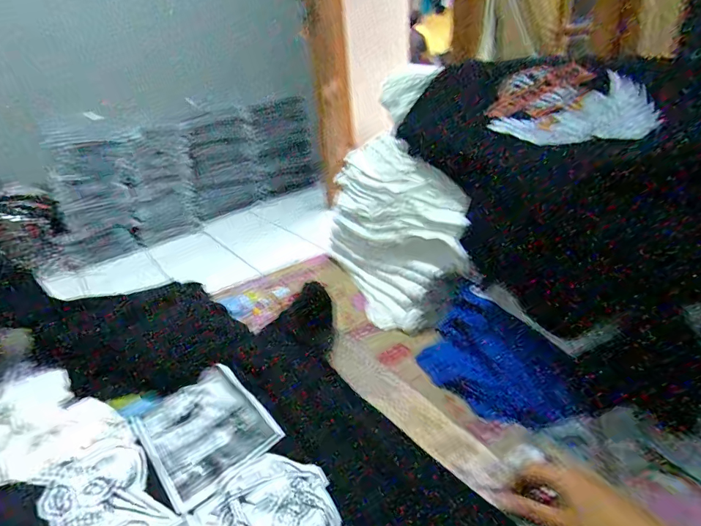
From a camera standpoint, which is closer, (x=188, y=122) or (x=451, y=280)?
(x=451, y=280)

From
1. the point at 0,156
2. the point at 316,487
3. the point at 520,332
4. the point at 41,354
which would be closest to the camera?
the point at 316,487

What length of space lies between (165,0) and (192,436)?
1.782m

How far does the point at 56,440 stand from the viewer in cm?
91.1

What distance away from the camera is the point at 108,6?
1.557 m

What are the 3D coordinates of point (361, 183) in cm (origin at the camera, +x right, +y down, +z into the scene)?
(3.3, -25.2, 130.7)

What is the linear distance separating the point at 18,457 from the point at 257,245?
1.282 metres

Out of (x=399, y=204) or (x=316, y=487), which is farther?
(x=399, y=204)

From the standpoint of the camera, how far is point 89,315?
1270 millimetres

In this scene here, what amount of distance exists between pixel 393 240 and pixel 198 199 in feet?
4.009

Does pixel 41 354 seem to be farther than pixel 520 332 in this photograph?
Yes

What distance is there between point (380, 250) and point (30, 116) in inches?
62.70

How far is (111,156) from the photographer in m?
1.808

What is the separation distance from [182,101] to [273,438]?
1.786 metres

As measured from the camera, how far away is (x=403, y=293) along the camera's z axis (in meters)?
1.211

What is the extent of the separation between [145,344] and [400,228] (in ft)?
2.904

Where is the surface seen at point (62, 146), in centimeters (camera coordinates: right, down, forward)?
(-128.5, -52.1, 171.4)

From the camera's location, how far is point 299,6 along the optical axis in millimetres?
1773

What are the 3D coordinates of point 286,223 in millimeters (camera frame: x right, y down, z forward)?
(-327, -202, 2040)

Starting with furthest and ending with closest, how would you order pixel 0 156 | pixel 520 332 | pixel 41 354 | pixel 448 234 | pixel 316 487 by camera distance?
pixel 0 156 → pixel 41 354 → pixel 448 234 → pixel 520 332 → pixel 316 487

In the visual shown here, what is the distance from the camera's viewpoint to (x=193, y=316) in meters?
1.328

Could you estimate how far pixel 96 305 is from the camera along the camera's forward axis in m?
1.300

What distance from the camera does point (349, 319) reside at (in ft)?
4.405
